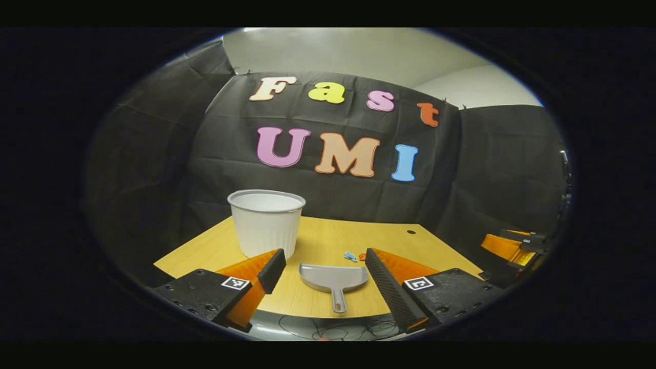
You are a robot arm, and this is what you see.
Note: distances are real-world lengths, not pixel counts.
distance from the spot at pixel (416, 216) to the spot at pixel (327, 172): 22.2 inches.
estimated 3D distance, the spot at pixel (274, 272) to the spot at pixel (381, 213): 30.4 inches.
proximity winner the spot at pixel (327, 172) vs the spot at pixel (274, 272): The spot at pixel (274, 272).
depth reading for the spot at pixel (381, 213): 31.5 inches.
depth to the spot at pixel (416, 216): 31.2 inches.
